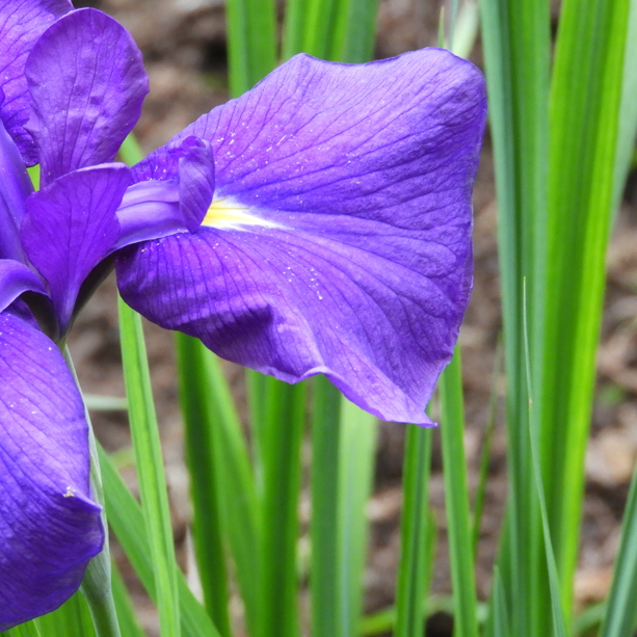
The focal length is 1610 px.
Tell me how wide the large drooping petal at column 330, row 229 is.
Something like 6.1 cm.

